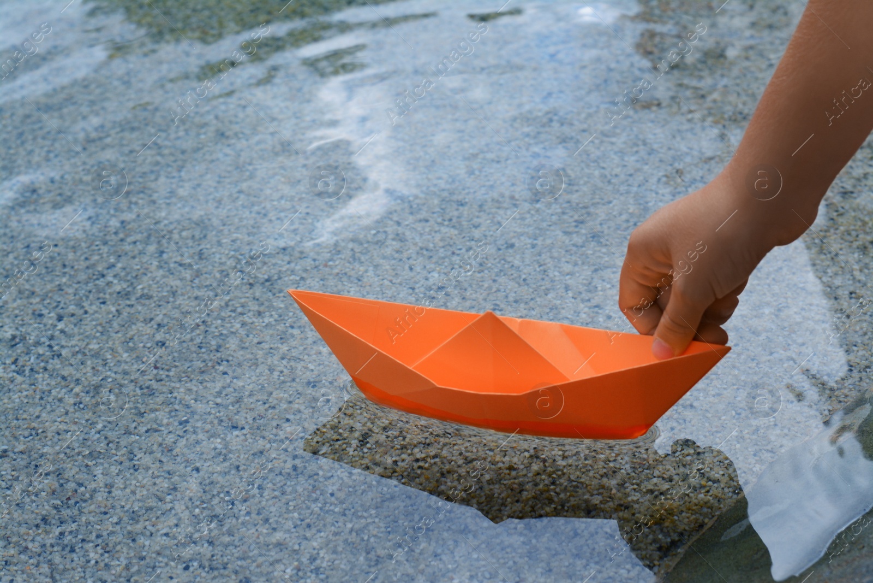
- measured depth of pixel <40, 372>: 22.5 inches
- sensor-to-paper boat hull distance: 19.0 inches
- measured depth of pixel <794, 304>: 22.9 inches
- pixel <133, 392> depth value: 21.8 inches
